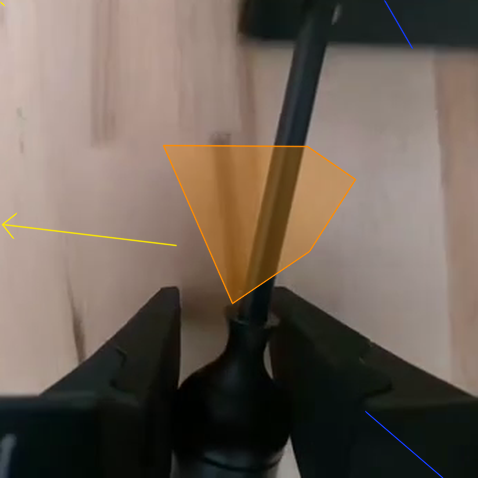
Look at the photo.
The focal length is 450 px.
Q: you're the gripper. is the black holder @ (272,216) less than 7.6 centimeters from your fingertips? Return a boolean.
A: True
